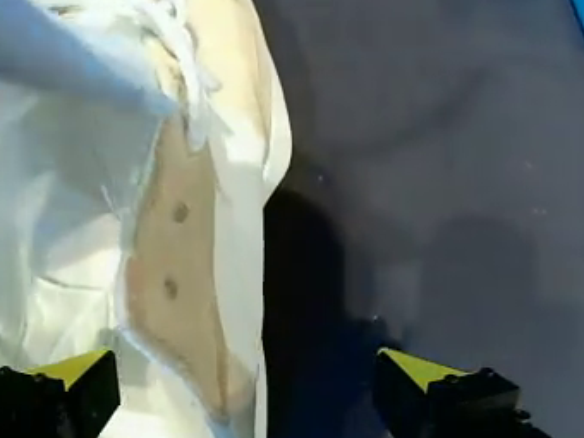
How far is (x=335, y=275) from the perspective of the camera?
0.17m

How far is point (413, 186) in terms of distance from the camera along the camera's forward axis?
17.1 cm

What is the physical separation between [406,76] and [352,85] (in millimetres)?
31

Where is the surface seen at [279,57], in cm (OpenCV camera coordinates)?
(-0.5, -8.1, 16.8)

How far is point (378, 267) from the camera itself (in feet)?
0.55

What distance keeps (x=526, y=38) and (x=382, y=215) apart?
16.3 cm

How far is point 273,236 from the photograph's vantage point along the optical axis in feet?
0.55

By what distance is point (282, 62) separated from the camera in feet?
0.55

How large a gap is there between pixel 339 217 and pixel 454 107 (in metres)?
0.09

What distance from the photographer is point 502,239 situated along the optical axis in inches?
6.83

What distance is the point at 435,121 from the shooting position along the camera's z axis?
0.566 ft

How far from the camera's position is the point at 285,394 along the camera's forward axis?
0.17 meters

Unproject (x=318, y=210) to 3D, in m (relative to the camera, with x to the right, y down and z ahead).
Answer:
(0.012, -0.004, 0.168)

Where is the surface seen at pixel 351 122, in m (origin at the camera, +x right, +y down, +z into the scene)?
(0.029, -0.046, 0.170)

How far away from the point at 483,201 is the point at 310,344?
0.380ft

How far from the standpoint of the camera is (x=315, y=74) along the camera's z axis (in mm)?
169

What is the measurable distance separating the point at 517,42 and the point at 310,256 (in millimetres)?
191

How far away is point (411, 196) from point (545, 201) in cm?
9.3
